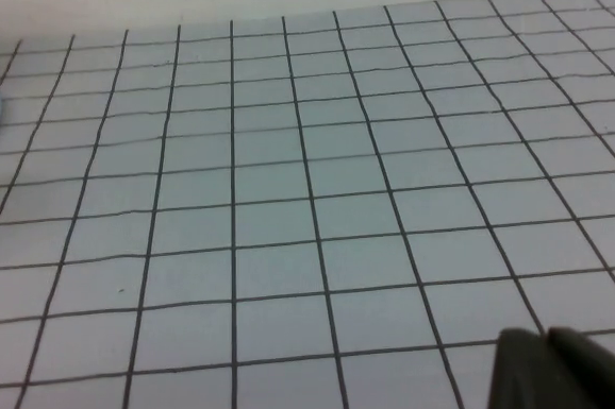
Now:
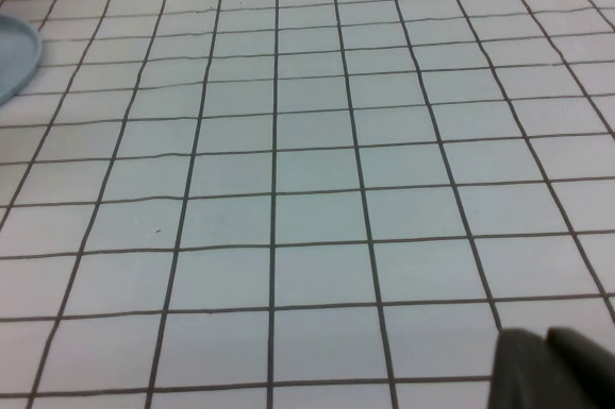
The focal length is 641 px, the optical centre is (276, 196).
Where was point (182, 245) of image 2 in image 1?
[145, 304]
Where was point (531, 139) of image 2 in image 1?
[473, 186]
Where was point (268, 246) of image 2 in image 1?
[230, 301]
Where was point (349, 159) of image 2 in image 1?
[305, 211]
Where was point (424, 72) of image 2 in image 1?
[372, 122]
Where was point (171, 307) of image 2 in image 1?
[136, 368]
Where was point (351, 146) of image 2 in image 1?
[306, 197]
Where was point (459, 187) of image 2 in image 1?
[408, 235]
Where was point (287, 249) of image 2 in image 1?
[248, 303]
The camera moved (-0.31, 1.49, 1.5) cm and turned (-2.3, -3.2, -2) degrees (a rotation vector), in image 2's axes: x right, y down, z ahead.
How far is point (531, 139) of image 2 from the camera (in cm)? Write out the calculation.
In image 1: (473, 186)
Lens distortion: small
Without the rotation = (473, 186) rotated by (2.3, 3.2, 2) degrees = (514, 167)
Disparity in y = 167 − 139 = 28 px
Pixels from centre = 167 − 196 = -29 px
Depth = (focal length × move down − pixels from centre × move ahead) / disparity = (641 × 1.49 − (-29) × 1.5) / 28 = (955.09 − (-43.5)) / 28 = 998.59 / 28 = 35.7 cm
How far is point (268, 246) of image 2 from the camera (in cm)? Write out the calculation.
In image 1: (230, 301)
Lens distortion: small
Without the rotation = (230, 301) rotated by (2.3, 3.2, 2) degrees = (263, 273)
Disparity in y = 273 − 246 = 27 px
Pixels from centre = 273 − 196 = 77 px
Depth = (focal length × move down − pixels from centre × move ahead) / disparity = (641 × 1.49 − 77 × 1.5) / 27 = (955.09 − 115.5) / 27 = 839.59 / 27 = 31.1 cm
